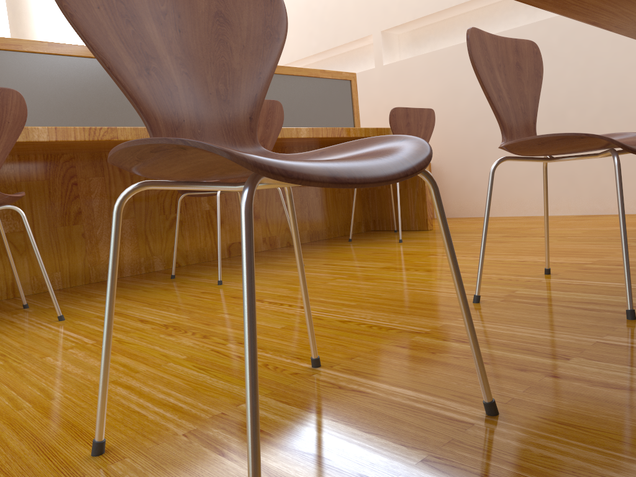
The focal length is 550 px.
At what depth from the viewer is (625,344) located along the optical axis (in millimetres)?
994

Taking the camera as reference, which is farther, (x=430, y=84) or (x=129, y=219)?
(x=430, y=84)

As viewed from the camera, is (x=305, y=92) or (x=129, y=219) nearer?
(x=129, y=219)

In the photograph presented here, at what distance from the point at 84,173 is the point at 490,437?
212 centimetres

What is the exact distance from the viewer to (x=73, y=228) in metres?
2.32

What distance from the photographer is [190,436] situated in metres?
0.78

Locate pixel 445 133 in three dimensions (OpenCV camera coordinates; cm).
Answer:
(92, -76, 399)

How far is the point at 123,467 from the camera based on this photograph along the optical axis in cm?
71

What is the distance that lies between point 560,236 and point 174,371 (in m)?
2.01

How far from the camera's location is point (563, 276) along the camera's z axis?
1.63 metres

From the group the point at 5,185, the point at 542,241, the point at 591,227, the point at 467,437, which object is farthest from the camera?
the point at 591,227

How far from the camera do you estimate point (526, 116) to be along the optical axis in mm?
1506

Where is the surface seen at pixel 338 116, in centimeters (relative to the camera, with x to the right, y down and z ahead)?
(13, -77, 345)

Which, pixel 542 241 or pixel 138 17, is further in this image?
pixel 542 241

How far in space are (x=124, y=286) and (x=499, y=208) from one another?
2570 mm

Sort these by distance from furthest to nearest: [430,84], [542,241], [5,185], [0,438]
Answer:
1. [430,84]
2. [542,241]
3. [5,185]
4. [0,438]

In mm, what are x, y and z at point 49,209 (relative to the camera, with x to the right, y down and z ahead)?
(-1100, -118, 2255)

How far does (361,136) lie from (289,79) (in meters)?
0.63

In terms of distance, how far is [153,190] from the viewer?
2565 mm

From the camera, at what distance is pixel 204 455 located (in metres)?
0.72

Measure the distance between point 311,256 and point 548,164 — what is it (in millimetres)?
1816

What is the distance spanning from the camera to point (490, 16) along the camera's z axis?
385cm

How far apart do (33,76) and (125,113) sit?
15.6 inches
